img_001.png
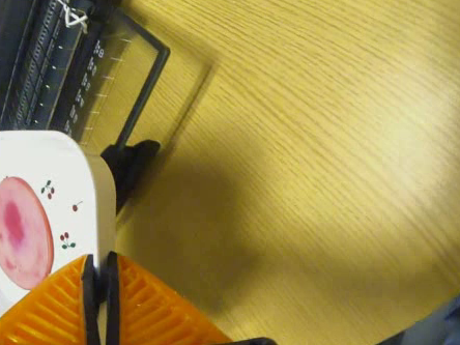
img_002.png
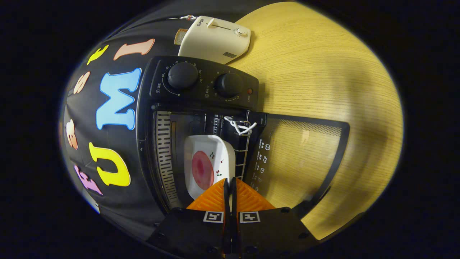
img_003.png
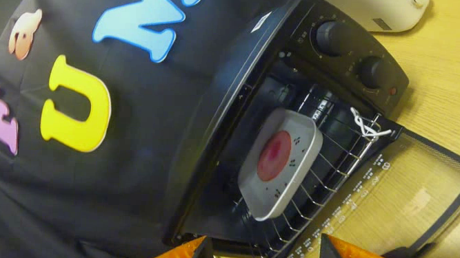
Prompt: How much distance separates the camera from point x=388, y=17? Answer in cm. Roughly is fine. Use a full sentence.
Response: Point x=388, y=17 has a depth from the camera of 22 centimeters.

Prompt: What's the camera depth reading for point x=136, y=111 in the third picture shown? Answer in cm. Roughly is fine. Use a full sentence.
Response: The camera is separated from point x=136, y=111 in the third picture shown by 67 centimeters.

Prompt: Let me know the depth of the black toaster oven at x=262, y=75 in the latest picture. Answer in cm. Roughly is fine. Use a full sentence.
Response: Seen from the camera, the black toaster oven at x=262, y=75 in the latest picture lies at a depth of 18 centimeters.

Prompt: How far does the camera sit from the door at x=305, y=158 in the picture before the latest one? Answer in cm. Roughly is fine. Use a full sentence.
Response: The distance from the camera to the door at x=305, y=158 in the picture before the latest one is 14 centimeters.

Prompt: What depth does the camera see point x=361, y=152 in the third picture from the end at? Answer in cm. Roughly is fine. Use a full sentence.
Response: The camera's distance to point x=361, y=152 in the third picture from the end comes out to 18 centimeters.

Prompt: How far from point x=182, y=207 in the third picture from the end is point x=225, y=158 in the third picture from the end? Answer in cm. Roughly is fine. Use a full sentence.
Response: The 3D distance between point x=225, y=158 in the third picture from the end and point x=182, y=207 in the third picture from the end comes to 6 centimeters.

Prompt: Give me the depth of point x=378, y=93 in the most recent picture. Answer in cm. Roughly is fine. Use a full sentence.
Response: Seen from the camera, point x=378, y=93 in the most recent picture lies at a depth of 20 centimeters.

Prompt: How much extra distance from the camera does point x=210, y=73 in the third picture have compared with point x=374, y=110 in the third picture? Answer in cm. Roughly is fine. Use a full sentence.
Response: Depth-wise, point x=210, y=73 in the third picture exceeds point x=374, y=110 in the third picture by 44 centimeters.

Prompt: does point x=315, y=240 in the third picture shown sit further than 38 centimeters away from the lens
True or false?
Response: false

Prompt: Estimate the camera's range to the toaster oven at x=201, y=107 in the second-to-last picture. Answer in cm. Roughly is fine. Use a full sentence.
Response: From the lens, the toaster oven at x=201, y=107 in the second-to-last picture is about 15 centimeters away.

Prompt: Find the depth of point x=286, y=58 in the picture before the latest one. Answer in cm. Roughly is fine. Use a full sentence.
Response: The camera is separated from point x=286, y=58 in the picture before the latest one by 14 centimeters.

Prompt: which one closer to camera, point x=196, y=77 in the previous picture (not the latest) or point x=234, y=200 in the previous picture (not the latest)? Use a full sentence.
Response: Of point x=196, y=77 in the previous picture (not the latest) and point x=234, y=200 in the previous picture (not the latest), the shallower in depth is point x=234, y=200 in the previous picture (not the latest).

